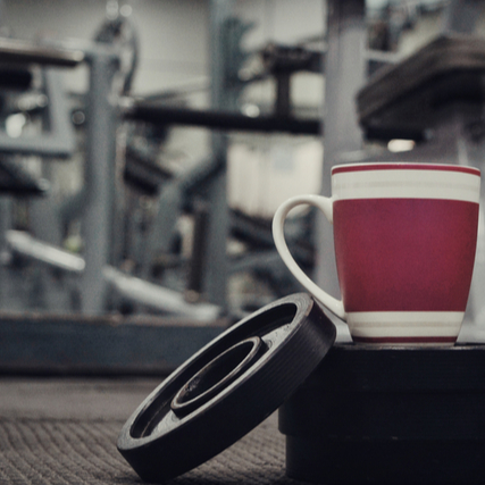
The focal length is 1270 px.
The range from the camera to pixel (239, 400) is 66.1 cm.
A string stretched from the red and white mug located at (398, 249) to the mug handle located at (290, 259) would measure 7.3 cm.
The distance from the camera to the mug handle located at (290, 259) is 77.3 cm.
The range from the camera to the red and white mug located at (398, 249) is 73.5 cm.
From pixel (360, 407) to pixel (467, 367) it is 6.2 cm.
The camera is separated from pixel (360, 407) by 69.5 cm.
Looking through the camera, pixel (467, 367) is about 68.9 cm away.
